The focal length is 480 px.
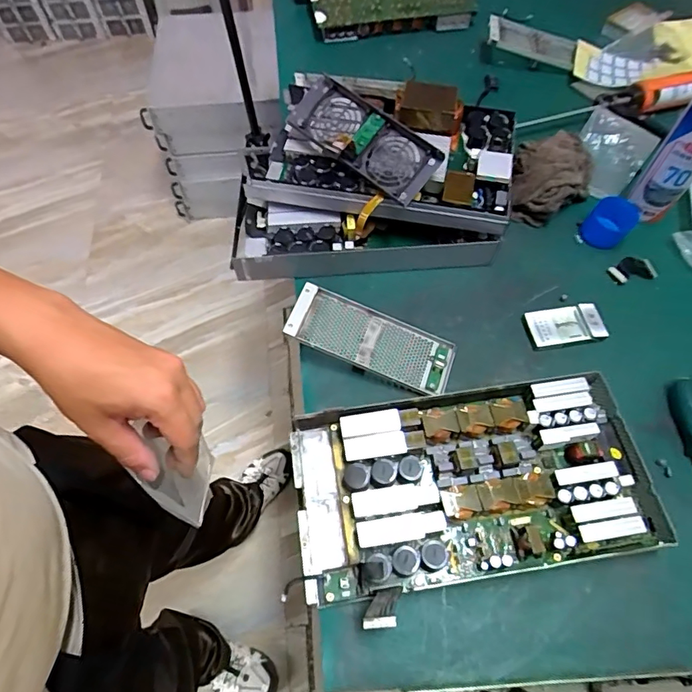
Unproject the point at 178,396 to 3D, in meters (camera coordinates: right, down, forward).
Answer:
(-0.117, 0.035, 0.338)

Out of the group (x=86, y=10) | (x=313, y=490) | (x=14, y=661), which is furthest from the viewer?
(x=86, y=10)

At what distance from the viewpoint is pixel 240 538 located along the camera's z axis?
3.666 ft

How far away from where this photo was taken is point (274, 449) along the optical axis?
4.386 ft

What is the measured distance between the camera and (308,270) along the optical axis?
71.8cm

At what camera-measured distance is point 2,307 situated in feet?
1.01

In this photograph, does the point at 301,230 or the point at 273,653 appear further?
the point at 273,653

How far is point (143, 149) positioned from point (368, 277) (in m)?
1.57

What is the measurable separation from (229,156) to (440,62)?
2.399ft

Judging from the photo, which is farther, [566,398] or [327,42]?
[327,42]

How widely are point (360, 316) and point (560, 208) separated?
1.245ft

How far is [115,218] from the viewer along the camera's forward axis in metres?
1.80

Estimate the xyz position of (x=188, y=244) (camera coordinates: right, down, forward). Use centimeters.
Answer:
(-55.8, -36.2, 172.0)

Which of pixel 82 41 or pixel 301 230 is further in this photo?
pixel 82 41

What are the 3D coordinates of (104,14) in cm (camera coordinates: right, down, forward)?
(-109.4, -150.4, 219.5)

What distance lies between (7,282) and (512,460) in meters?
0.51

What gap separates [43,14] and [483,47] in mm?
2238

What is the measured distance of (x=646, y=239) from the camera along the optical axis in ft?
2.44

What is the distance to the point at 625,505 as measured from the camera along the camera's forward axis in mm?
532

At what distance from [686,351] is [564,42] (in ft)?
2.30

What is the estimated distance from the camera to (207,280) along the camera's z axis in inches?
64.12

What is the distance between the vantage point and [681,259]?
73.2 cm

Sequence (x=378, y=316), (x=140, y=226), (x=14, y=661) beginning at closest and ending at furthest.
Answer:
(x=14, y=661) < (x=378, y=316) < (x=140, y=226)
